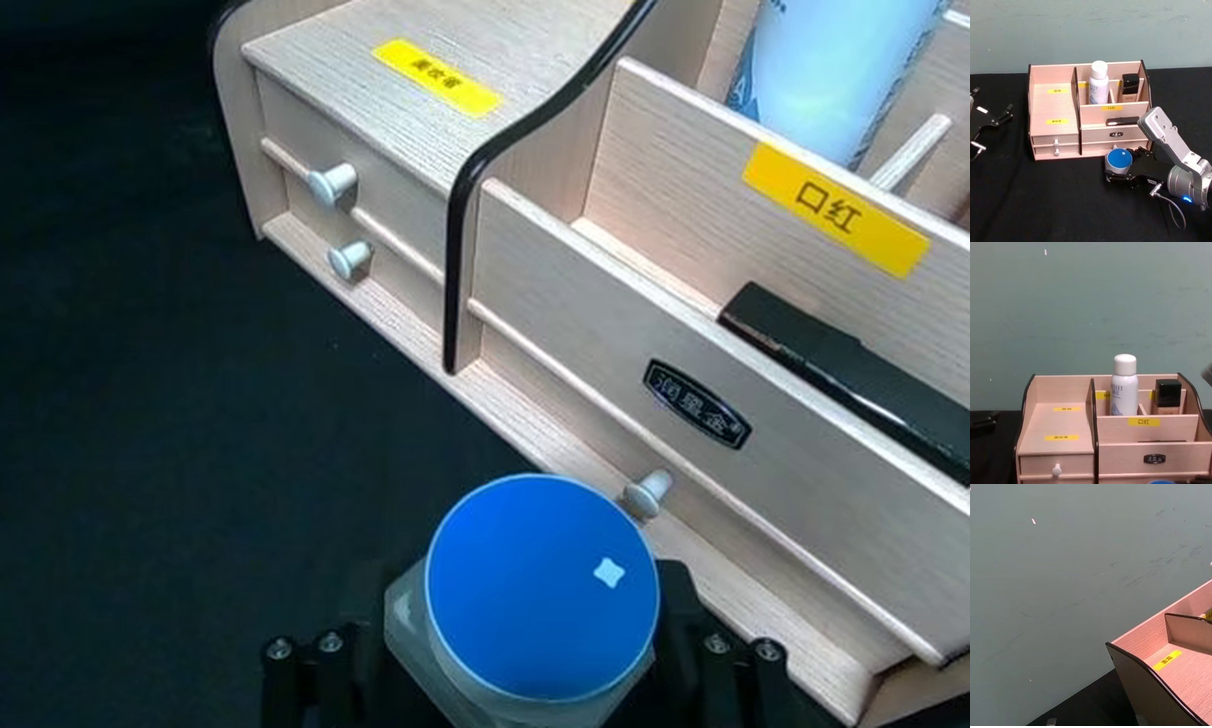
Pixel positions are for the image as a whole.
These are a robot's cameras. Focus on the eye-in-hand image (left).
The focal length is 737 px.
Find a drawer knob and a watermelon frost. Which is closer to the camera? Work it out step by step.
Drawer knob: pixel (646, 496), depth ≈ 21.5 cm
Watermelon frost: pixel (539, 597), depth ≈ 16.5 cm
Compare the depths: 16.5 < 21.5
Closer to the camera: watermelon frost
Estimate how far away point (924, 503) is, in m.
0.151
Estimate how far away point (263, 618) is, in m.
0.212
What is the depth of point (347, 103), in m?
0.230
